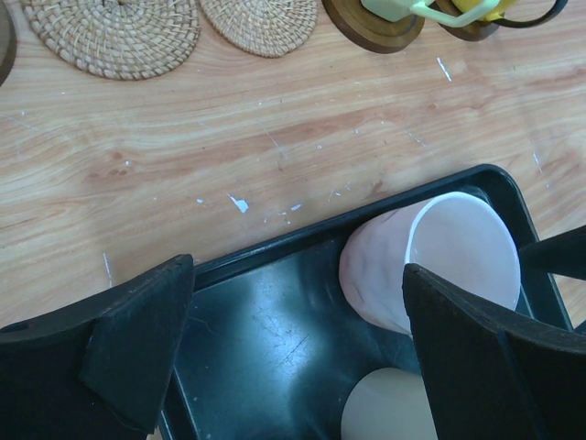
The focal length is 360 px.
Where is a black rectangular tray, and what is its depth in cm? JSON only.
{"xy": [276, 350], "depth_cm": 24.4}
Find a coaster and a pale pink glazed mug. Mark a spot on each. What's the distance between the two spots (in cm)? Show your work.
Coaster: at (123, 38), depth ≈ 23.4 cm
Pale pink glazed mug: at (452, 234), depth ≈ 24.8 cm
Offset in the image plane ≈ 25.9 cm
Depth offset = 24.8 - 23.4 = 1.4 cm
Distance = √(offset in the image plane² + depth offset²) = √(25.9² + 1.4²) = 25.9 cm
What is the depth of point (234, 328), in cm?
23.6
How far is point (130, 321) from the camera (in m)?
0.095
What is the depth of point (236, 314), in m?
0.238
